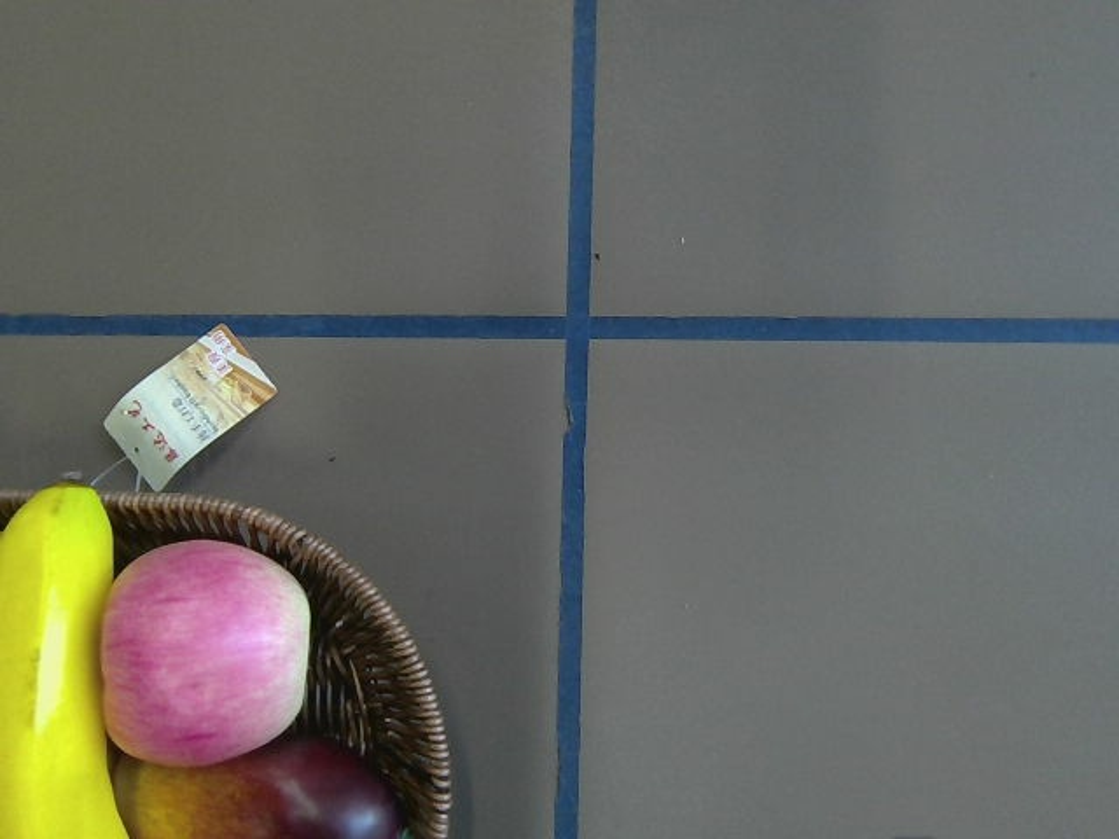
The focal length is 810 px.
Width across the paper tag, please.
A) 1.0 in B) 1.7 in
B) 1.7 in

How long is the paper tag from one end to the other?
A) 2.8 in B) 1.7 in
A) 2.8 in

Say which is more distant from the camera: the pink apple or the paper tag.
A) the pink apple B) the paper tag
B) the paper tag

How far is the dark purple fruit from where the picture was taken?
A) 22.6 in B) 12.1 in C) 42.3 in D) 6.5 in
B) 12.1 in

